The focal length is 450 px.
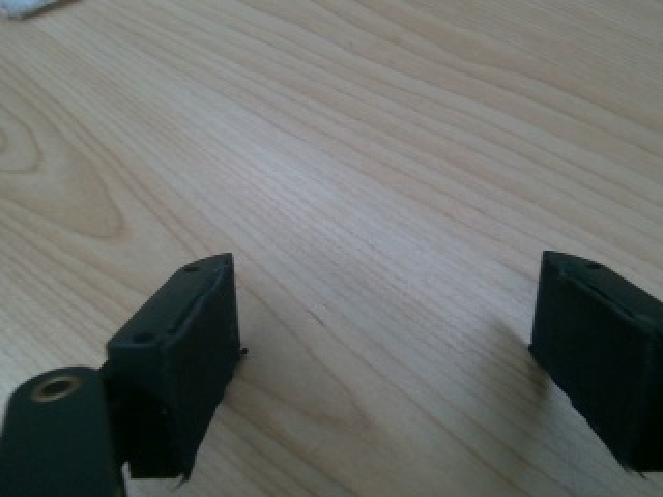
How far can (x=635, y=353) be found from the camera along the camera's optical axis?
0.205ft

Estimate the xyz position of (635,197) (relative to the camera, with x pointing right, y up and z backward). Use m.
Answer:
(0.091, 0.015, -0.131)

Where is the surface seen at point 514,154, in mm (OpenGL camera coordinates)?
(57, 30, -138)

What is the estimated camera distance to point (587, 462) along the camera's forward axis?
0.094 metres

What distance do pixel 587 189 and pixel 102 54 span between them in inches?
6.57

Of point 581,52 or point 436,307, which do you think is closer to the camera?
point 436,307

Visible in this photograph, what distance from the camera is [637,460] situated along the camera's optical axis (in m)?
0.065

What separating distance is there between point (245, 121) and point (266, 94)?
1.4 centimetres

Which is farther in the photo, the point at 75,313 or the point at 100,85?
the point at 100,85

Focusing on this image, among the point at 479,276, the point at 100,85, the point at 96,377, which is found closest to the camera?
the point at 96,377

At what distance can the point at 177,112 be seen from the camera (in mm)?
145

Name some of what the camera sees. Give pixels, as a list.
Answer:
- cloth (25,5)

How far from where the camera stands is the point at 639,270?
118mm

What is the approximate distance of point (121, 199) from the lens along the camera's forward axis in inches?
5.02

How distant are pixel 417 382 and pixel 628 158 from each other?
0.333 ft

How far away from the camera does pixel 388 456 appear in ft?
0.312

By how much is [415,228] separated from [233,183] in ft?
0.176

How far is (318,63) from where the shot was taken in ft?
0.520
